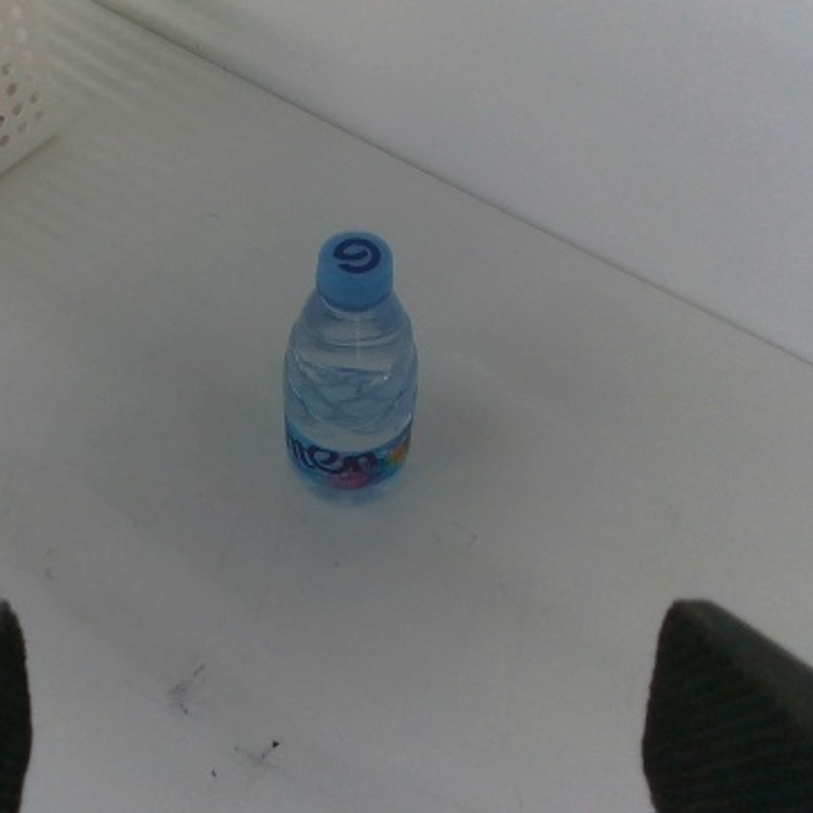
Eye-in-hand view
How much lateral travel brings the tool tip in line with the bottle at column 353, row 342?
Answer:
2.2 centimetres right
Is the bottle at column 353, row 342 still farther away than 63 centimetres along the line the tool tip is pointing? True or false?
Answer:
false
